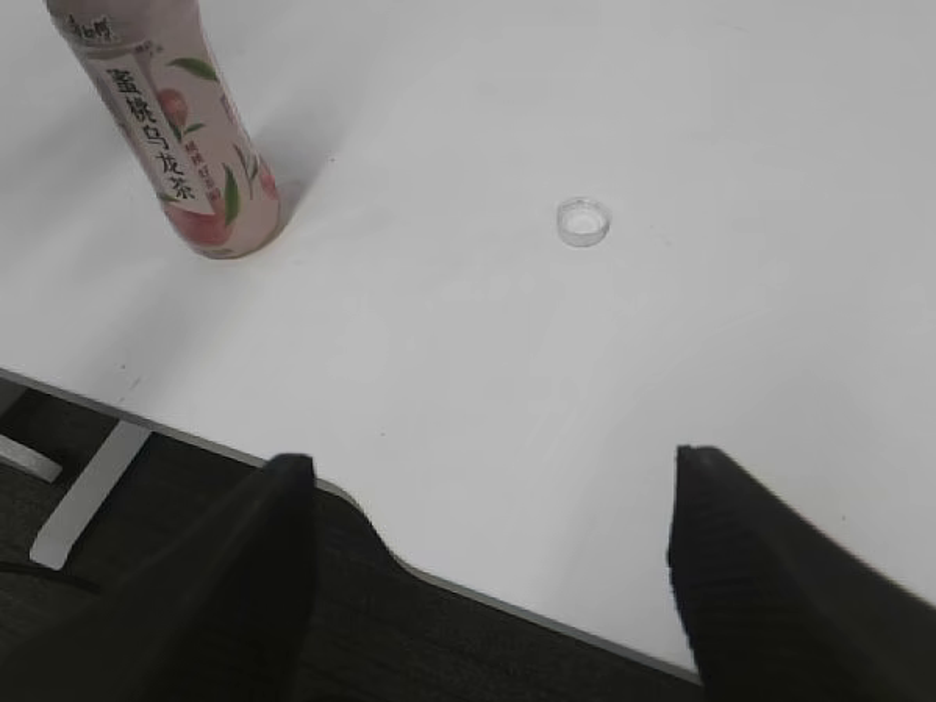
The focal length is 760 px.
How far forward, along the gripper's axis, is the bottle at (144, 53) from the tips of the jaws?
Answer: approximately 270 millimetres
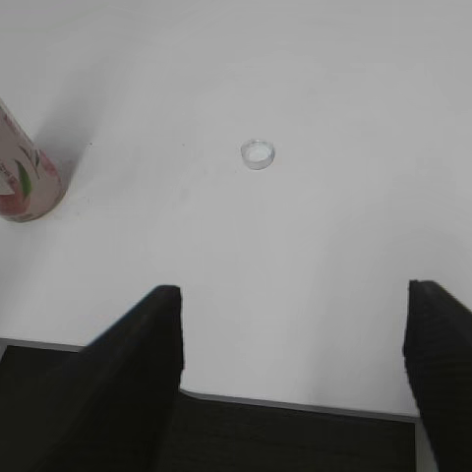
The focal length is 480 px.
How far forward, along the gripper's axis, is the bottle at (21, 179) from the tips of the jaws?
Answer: approximately 280 millimetres
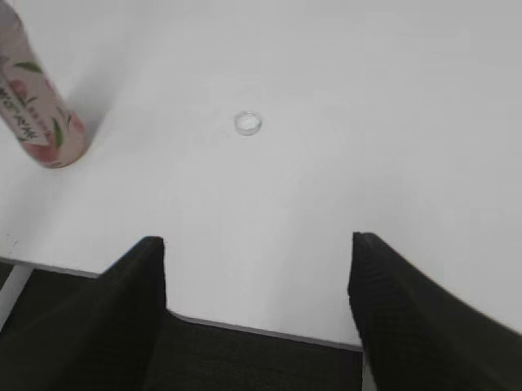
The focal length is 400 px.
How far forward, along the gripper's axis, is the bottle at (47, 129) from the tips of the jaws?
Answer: approximately 287 millimetres
